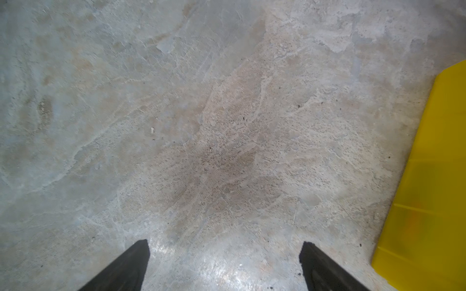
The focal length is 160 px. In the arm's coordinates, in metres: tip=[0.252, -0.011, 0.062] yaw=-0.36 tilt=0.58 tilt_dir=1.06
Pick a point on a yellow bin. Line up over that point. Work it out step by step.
Yellow bin: at (420, 255)
Going straight down, the gripper lands at: (221, 216)
Error right in the image ≈ 0.159 m
Error up in the image ≈ -0.025 m
Image right, in the arm's axes = (cos(yaw), sin(yaw)) = (cos(-0.36), sin(-0.36)) = (0.936, -0.352)
Image up, in the arm's axes = (-sin(yaw), cos(yaw)) = (0.352, 0.936)
Move = error right × image right + error up × image up = 0.159 × (0.936, -0.352) + (-0.025) × (0.352, 0.936) = (0.140, -0.079) m
Goal = tip + move = (0.252, -0.011) + (0.140, -0.079) = (0.392, -0.090) m
Length of the move = √(0.140² + (-0.079)²) = 0.161 m
Lined up to begin with (within 0.02 m)? 0.161 ≥ 0.02, so no
